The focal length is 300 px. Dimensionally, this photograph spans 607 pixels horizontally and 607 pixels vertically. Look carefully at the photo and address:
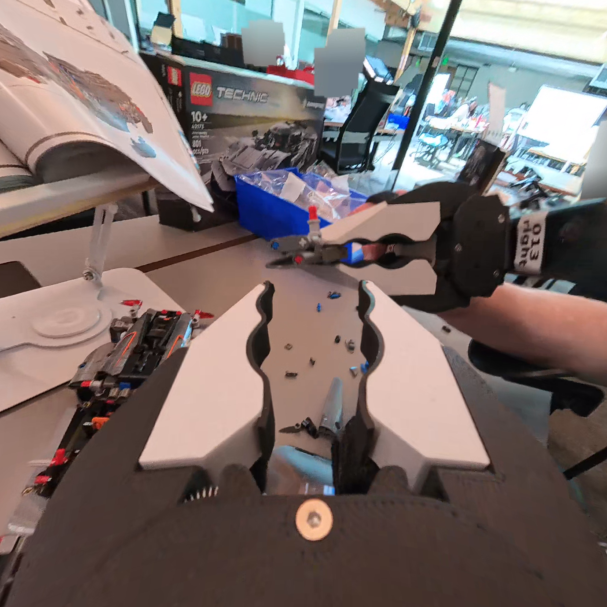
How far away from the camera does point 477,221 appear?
207 mm

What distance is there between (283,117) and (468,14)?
656.5cm

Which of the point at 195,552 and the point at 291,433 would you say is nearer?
the point at 195,552

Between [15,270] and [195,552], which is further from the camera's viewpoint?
[15,270]

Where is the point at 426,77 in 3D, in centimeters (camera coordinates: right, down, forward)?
(55.0, -99.6, 132.5)

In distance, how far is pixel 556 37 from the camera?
442.2cm

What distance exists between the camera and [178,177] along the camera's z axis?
0.370 m

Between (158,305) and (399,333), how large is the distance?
15.55 inches

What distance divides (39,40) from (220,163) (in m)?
0.294

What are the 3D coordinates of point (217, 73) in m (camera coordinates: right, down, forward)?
(-0.132, -0.359, 0.487)

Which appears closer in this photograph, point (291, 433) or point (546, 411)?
point (291, 433)

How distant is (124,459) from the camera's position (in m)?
0.063

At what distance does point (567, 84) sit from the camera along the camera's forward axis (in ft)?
15.365

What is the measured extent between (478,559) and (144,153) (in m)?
0.409

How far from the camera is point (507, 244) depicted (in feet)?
0.709

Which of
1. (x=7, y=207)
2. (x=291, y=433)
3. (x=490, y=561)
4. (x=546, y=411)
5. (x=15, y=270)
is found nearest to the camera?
(x=490, y=561)

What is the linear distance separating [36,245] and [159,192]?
20.5 cm

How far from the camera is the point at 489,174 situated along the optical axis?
159.8 centimetres

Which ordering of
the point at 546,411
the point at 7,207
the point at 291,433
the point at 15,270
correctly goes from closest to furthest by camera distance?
the point at 7,207 → the point at 291,433 → the point at 546,411 → the point at 15,270

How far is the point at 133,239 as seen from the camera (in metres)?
0.544

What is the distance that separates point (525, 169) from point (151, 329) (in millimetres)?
3066

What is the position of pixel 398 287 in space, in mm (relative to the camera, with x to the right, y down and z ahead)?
(67, -10, 203)

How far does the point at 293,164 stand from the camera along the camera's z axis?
0.737 m
